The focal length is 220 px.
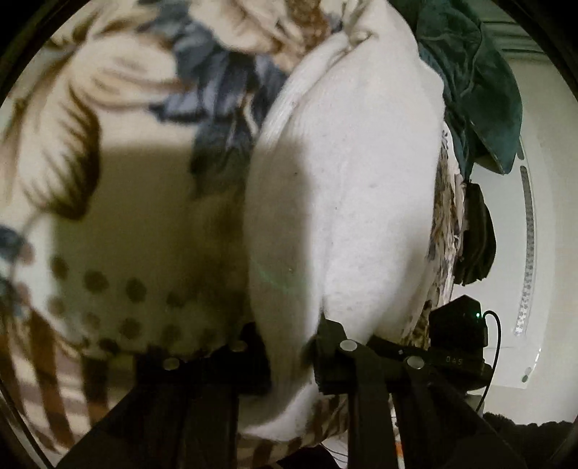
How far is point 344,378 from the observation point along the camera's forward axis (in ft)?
0.224

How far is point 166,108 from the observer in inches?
2.86

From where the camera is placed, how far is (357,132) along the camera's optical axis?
13.5cm

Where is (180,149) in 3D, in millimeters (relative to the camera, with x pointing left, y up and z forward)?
(48, 39, 81)

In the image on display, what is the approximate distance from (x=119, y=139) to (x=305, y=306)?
4.22 inches

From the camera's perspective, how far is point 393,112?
16.6 cm

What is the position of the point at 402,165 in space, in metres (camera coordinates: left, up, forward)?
(-0.102, 0.071, 0.182)

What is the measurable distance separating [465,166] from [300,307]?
0.734m

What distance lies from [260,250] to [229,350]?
0.045 m

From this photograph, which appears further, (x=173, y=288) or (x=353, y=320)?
(x=353, y=320)

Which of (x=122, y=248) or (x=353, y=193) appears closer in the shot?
(x=122, y=248)

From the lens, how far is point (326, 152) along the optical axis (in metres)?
0.114

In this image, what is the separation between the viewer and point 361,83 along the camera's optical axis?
0.442 feet

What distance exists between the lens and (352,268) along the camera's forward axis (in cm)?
15.0

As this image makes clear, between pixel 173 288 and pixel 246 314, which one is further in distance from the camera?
pixel 246 314

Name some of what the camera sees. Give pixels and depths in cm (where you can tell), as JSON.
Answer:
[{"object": "white knit garment", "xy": [343, 180], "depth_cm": 13.0}, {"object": "patterned blanket", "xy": [108, 152]}, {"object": "dark green garment", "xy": [470, 72]}]

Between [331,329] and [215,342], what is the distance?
5.7cm

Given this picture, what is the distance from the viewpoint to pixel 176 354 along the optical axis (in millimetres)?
84
